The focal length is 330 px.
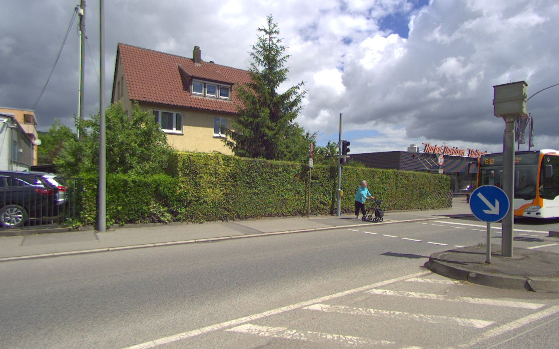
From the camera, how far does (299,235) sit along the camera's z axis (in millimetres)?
8977

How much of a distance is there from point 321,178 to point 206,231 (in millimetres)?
6428

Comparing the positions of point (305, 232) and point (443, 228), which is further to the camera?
point (443, 228)

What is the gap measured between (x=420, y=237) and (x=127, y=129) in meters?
8.57

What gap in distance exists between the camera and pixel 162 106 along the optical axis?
74.0ft

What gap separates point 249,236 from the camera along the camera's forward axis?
29.2 feet

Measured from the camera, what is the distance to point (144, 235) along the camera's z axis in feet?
27.0

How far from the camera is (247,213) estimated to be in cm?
1168

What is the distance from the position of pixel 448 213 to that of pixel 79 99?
15806mm

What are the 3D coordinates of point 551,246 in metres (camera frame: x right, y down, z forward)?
(6.32, 1.62, 7.84)

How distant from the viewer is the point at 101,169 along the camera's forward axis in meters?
8.75

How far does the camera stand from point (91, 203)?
8.79m

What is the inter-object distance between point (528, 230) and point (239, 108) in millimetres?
11801

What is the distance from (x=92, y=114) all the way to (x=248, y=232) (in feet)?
19.6

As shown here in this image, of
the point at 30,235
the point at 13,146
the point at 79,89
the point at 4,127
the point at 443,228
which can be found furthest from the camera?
the point at 13,146

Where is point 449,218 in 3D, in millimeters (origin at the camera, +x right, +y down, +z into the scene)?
(7091, 1778, 13954)

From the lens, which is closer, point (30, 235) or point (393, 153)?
point (30, 235)

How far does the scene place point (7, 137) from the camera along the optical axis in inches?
930

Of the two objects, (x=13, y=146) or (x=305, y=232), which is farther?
(x=13, y=146)

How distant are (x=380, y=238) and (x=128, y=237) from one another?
643 cm

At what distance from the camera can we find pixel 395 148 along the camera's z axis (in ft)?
102

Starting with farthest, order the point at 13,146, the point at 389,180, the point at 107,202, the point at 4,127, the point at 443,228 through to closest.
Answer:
the point at 13,146, the point at 4,127, the point at 389,180, the point at 443,228, the point at 107,202

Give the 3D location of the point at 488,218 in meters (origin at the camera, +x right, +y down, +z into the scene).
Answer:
(3.43, 0.69, 5.50)
